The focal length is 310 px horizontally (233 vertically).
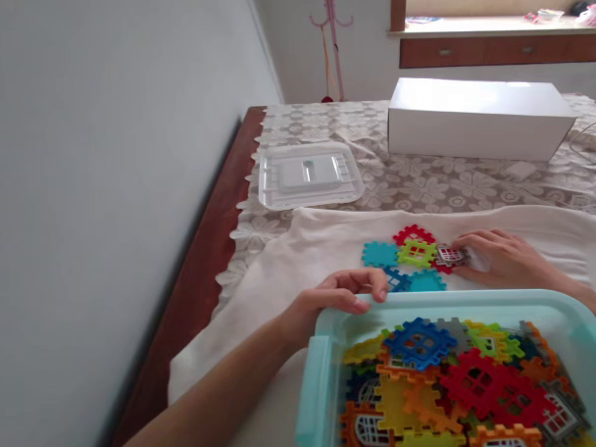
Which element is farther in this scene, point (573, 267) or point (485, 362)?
point (573, 267)

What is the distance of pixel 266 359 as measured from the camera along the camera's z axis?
0.314m

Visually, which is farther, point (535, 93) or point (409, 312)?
point (535, 93)

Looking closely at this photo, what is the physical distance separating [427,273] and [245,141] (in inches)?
23.22

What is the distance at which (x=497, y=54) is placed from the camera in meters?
1.556

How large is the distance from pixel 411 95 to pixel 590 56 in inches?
81.12

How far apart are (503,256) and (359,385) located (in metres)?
0.246

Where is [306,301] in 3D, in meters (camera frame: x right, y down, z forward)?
(0.010, 0.092, 0.285)

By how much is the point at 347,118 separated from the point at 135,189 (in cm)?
54.8

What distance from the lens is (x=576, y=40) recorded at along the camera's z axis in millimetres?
1412

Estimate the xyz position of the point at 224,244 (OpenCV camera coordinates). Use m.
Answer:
(-0.106, 0.043, 0.532)

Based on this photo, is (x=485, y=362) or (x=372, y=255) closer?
(x=485, y=362)

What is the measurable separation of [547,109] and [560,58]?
1873 millimetres

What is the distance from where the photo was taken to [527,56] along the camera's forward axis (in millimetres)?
1540

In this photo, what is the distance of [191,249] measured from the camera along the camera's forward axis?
0.539 meters

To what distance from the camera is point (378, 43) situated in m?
1.474

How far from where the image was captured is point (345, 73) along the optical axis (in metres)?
1.537

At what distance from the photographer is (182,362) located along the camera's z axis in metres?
0.390

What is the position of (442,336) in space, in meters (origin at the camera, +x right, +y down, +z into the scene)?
(0.129, 0.137, 0.259)

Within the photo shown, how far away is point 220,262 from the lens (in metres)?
0.509

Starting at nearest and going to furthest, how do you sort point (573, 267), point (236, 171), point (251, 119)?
point (573, 267) → point (236, 171) → point (251, 119)

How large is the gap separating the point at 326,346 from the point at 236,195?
1.467ft

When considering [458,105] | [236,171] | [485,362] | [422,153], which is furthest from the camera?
[236,171]
